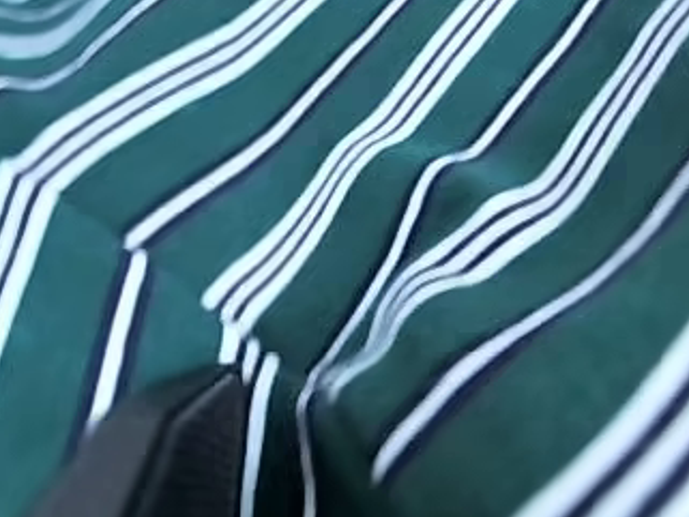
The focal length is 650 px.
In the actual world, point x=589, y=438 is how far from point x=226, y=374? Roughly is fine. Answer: 4 cm
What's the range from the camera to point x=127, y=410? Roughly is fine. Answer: 7 cm
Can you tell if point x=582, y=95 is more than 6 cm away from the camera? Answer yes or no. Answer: Yes
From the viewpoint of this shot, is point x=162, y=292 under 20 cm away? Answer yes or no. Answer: Yes
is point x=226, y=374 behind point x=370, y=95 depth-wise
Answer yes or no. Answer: No
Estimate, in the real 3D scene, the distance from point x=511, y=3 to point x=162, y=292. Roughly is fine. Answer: 10 cm
